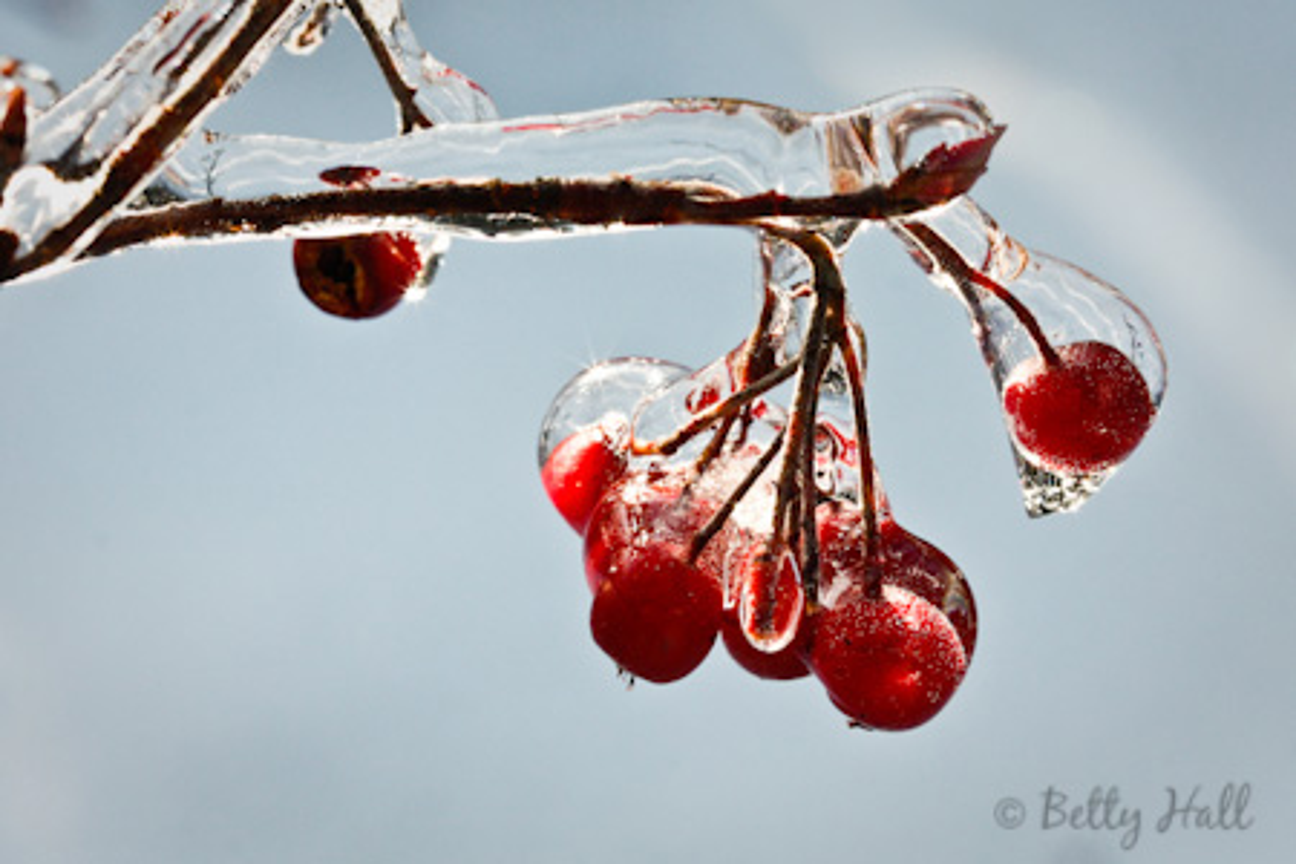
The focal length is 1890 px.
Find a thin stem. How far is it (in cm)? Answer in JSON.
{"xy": [862, 459], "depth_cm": 11.6}
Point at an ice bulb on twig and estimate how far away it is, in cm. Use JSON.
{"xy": [1049, 352], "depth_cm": 11.8}
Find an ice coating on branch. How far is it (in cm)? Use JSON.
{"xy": [606, 151], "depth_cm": 9.4}
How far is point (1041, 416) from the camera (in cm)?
11.9
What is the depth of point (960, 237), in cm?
11.0
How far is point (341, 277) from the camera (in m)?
0.13
